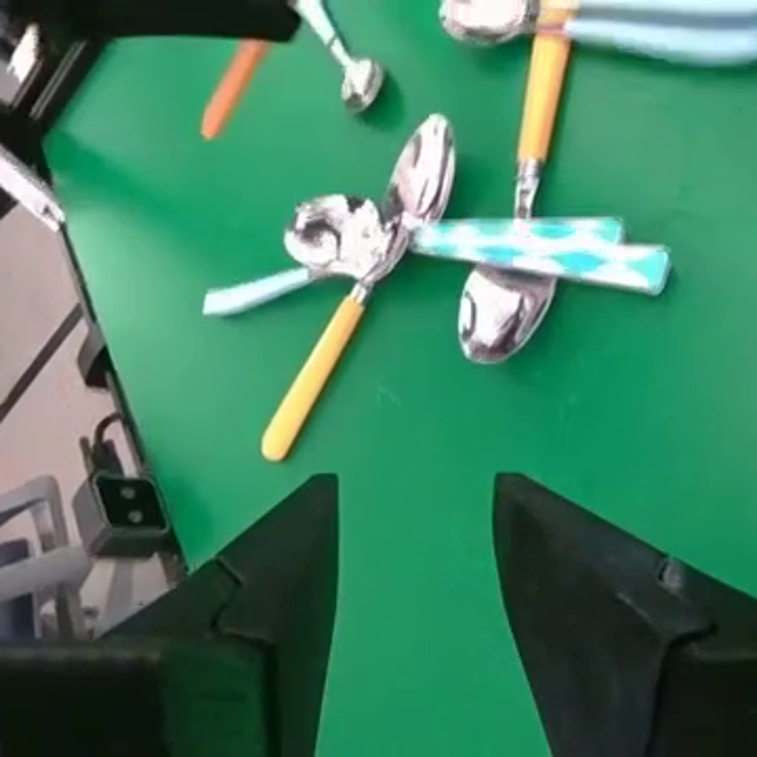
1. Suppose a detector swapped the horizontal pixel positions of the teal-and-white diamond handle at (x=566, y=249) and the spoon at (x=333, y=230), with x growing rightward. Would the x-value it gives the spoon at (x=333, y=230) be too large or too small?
too large
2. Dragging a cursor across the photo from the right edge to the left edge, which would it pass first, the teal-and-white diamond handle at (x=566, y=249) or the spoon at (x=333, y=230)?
the teal-and-white diamond handle
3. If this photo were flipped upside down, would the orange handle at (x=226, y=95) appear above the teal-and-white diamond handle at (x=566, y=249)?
no
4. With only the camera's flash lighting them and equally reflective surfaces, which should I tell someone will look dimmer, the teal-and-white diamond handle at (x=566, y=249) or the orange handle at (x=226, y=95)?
the orange handle
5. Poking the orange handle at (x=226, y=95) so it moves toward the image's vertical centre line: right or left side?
left
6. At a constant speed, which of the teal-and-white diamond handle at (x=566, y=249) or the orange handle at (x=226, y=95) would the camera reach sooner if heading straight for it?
the teal-and-white diamond handle
